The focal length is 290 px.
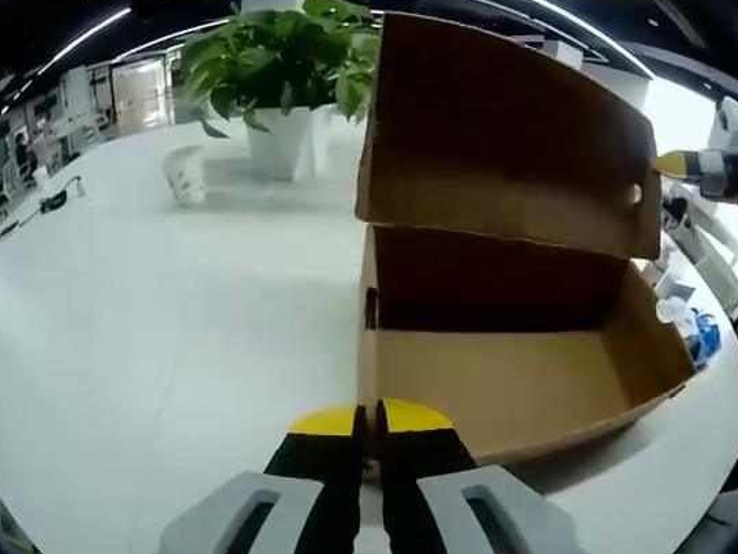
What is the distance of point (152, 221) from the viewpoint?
343 mm

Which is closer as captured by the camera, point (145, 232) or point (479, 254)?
point (479, 254)

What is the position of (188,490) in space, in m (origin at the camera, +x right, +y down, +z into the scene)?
(-0.120, 0.144, 0.125)

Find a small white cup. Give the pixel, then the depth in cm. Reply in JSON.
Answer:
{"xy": [187, 175], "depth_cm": 34.4}

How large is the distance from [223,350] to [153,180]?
483 millimetres

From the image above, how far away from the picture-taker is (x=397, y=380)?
21.0 centimetres

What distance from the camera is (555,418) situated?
0.600ft

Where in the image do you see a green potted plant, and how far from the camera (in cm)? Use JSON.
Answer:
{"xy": [283, 63], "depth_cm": 29.7}

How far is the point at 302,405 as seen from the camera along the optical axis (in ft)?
0.62

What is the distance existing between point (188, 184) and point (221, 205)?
0.06 metres

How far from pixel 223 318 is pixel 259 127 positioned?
270 millimetres

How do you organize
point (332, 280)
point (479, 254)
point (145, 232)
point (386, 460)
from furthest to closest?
point (145, 232) → point (332, 280) → point (479, 254) → point (386, 460)

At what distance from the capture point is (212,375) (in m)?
0.20

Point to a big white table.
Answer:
(119, 356)

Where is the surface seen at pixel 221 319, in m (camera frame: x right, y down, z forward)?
(-0.133, 0.039, 0.236)

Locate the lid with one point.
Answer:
[501, 137]

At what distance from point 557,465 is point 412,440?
0.18m

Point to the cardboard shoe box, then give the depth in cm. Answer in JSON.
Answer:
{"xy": [514, 384], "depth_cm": 21.0}

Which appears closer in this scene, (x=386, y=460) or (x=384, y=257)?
(x=386, y=460)

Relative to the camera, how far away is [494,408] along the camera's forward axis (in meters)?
0.19

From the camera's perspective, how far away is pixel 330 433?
8.2 centimetres

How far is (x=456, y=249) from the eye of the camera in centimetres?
20.3
